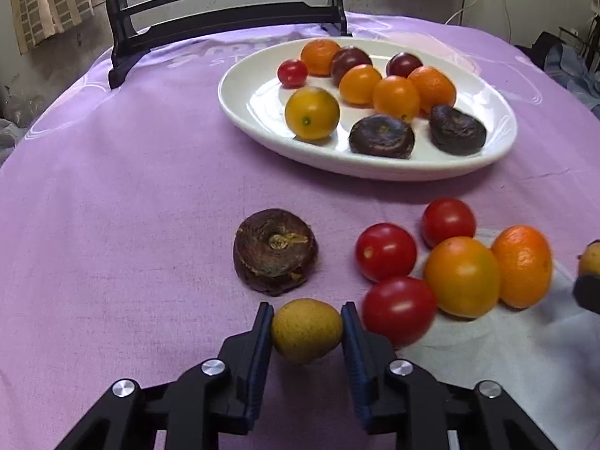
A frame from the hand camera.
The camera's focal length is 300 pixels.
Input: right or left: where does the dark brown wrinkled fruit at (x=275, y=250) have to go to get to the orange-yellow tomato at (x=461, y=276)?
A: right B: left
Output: A
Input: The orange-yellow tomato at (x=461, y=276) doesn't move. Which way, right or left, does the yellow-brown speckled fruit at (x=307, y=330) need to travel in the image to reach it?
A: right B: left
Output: A
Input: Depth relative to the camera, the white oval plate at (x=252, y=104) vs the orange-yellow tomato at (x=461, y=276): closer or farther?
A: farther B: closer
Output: A
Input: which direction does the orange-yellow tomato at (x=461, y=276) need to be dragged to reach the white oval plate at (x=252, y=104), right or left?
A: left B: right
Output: A
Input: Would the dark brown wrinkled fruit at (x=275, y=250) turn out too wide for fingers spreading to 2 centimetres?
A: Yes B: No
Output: A
